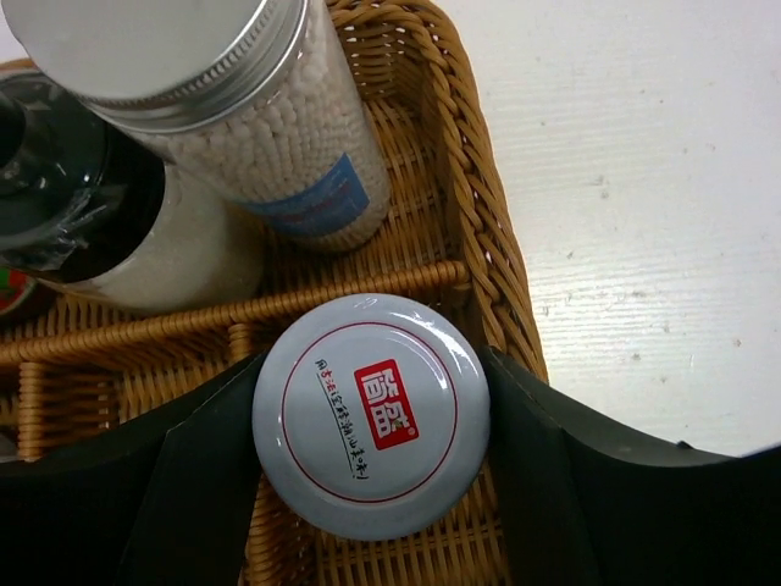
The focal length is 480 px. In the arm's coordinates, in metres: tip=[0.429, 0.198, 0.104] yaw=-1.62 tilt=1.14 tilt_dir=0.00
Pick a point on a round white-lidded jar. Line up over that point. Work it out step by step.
Round white-lidded jar: pixel (370, 409)
Going straight down, the gripper lands at: (376, 359)
Error right in the image ≈ 0.003 m
Error up in the image ≈ -0.017 m
Image right, in the arm's axes = (cos(yaw), sin(yaw)) = (cos(-1.62), sin(-1.62)) = (-0.049, -0.999)
Image up, in the arm's axes = (-sin(yaw), cos(yaw)) = (0.999, -0.049)
Move = error right * image right + error up * image up = 0.003 * (-0.049, -0.999) + (-0.017) * (0.999, -0.049) = (-0.017, -0.002) m
Target = tip + move = (0.429, 0.198) + (-0.017, -0.002) = (0.412, 0.196) m
Length of the move = sqrt((-0.017)^2 + (-0.002)^2) = 0.017 m
Lined up to begin with (within 0.02 m)? 0.017 < 0.02, so yes
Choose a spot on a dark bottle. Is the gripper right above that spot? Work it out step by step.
Dark bottle: pixel (82, 188)
Going straight down, the gripper lands at: (376, 359)
Error right in the image ≈ -0.072 m
Error up in the image ≈ 0.042 m
Image right, in the arm's axes = (cos(yaw), sin(yaw)) = (cos(-1.62), sin(-1.62)) = (-0.049, -0.999)
Image up, in the arm's axes = (-sin(yaw), cos(yaw)) = (0.999, -0.049)
Move = error right * image right + error up * image up = -0.072 * (-0.049, -0.999) + 0.042 * (0.999, -0.049) = (0.045, 0.070) m
Target = tip + move = (0.429, 0.198) + (0.045, 0.070) = (0.474, 0.268) m
Length of the move = sqrt(0.045^2 + 0.070^2) = 0.083 m
Lined up (within 0.02 m)? 0.083 >= 0.02, so no
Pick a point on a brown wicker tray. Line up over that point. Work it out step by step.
Brown wicker tray: pixel (88, 366)
Going straight down, the gripper lands at: (376, 359)
Error right in the image ≈ -0.128 m
Error up in the image ≈ 0.005 m
Image right, in the arm's axes = (cos(yaw), sin(yaw)) = (cos(-1.62), sin(-1.62)) = (-0.049, -0.999)
Image up, in the arm's axes = (-sin(yaw), cos(yaw)) = (0.999, -0.049)
Move = error right * image right + error up * image up = -0.128 * (-0.049, -0.999) + 0.005 * (0.999, -0.049) = (0.011, 0.128) m
Target = tip + move = (0.429, 0.198) + (0.011, 0.128) = (0.440, 0.326) m
Length of the move = sqrt(0.011^2 + 0.128^2) = 0.128 m
Lined up to begin with (within 0.02 m)? 0.128 >= 0.02, so no
